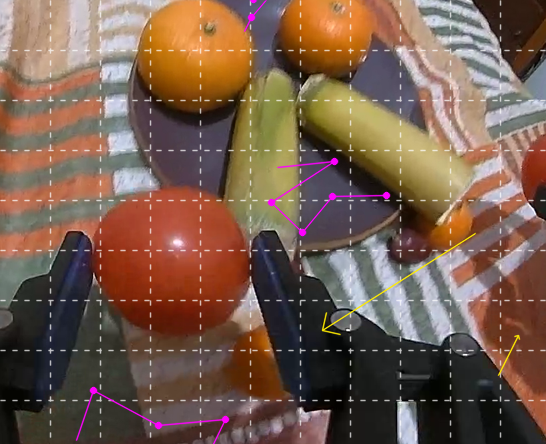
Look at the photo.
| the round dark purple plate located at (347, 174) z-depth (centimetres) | 24.6 |
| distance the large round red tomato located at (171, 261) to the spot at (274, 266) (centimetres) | 2.6 |
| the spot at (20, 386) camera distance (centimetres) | 6.0 |
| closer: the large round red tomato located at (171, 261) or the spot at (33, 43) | large round red tomato located at (171, 261) |
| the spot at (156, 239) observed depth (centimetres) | 10.2 |
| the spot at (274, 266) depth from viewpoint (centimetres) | 10.4 |
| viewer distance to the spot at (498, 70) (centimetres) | 37.5 |
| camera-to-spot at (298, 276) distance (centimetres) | 10.2 |
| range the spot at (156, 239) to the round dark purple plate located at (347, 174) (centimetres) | 16.5 |
